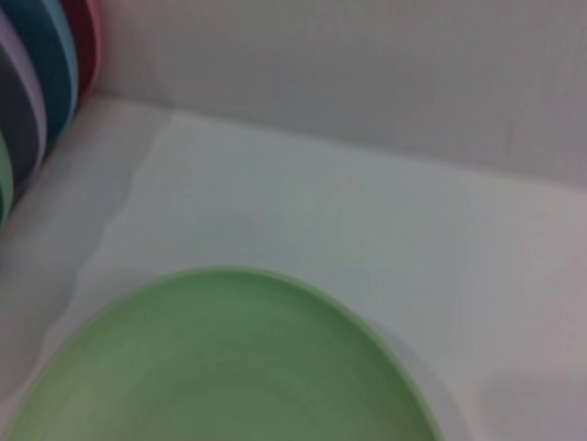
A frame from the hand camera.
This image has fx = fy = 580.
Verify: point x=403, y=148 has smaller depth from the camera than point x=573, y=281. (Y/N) N
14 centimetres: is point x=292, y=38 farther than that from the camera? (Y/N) Y
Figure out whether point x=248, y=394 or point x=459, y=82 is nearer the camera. point x=248, y=394
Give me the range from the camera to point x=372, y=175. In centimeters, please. approximately 37.7 centimetres
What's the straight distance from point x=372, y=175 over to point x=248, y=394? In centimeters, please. approximately 16.7 centimetres
